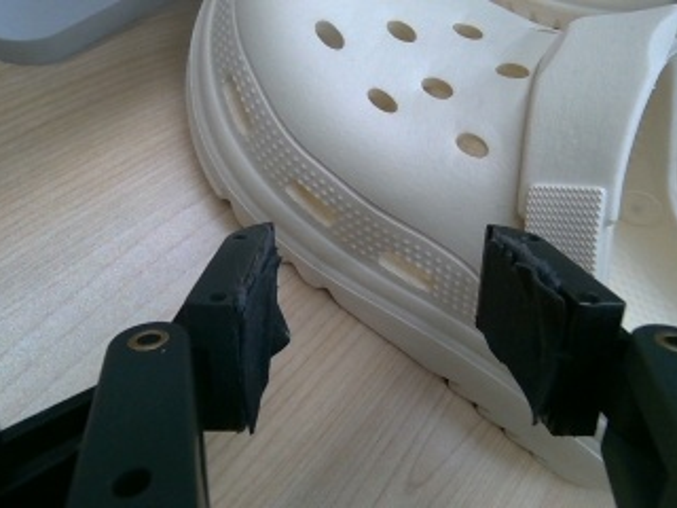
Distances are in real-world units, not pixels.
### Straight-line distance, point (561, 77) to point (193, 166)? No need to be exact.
12 centimetres

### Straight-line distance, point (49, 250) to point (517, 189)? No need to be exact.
14 centimetres

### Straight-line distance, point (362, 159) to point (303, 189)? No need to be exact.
2 centimetres

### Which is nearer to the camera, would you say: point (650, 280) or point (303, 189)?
Point (303, 189)

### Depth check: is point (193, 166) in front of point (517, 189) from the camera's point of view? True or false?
False

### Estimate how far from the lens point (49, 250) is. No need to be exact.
14 centimetres

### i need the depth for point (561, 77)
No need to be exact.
13 centimetres

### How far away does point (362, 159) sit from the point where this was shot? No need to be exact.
13 centimetres

